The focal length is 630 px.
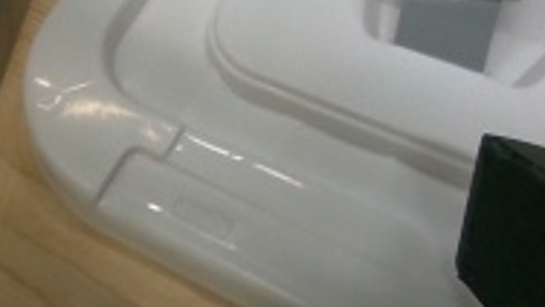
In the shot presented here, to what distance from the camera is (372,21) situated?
0.152 metres

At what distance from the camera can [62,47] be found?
13.7 centimetres

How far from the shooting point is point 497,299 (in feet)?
0.297

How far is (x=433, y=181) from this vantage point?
131 mm

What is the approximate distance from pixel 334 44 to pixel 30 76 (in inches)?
2.72

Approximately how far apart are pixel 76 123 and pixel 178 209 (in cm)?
2.9

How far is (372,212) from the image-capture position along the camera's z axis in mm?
124

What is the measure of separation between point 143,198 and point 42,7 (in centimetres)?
6.8

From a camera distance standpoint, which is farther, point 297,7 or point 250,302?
point 297,7

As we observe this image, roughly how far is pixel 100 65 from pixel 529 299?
9.2cm

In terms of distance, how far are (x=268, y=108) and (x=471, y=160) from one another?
41 millimetres

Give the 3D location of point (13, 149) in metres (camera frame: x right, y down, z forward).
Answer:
(-0.059, -0.001, 0.136)

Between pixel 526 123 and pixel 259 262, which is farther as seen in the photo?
pixel 526 123

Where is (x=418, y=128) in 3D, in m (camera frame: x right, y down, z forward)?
(0.029, -0.005, 0.137)

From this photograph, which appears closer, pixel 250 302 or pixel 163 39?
pixel 250 302

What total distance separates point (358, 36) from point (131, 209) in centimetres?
6.6

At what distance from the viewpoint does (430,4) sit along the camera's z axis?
5.46 inches

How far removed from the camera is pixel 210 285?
0.121 meters

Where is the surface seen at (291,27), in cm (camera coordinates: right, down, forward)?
(0.4, -3.0, 15.0)

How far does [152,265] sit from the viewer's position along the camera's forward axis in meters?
0.124

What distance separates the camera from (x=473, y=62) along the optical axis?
14.4 centimetres
